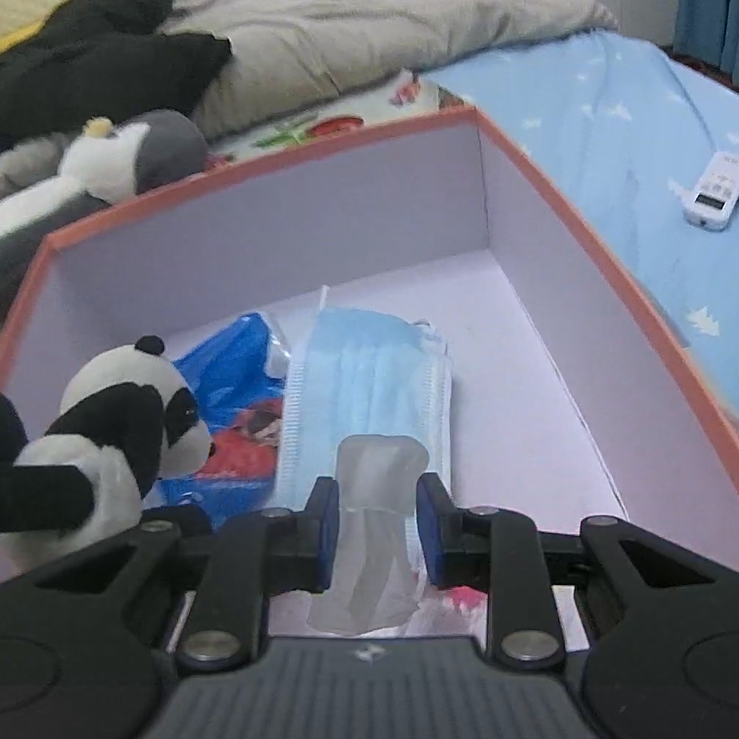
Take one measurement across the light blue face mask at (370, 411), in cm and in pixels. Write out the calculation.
True span ≈ 9.1 cm
Edges: (285, 406), (448, 417)
Span in pixels = sqrt((448 - 285)^2 + (417 - 406)^2) = 163 px
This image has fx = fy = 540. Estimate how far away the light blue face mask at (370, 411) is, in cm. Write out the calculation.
Distance from the camera = focal length * true span / span in pixels = 540 * 9.1 / 163 = 30.1 cm
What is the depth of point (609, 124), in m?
0.50
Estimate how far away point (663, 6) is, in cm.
162.3
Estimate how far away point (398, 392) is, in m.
0.29
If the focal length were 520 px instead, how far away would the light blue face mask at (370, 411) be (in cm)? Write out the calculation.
Distance from the camera = focal length * true span / span in pixels = 520 * 9.1 / 163 = 29.0 cm
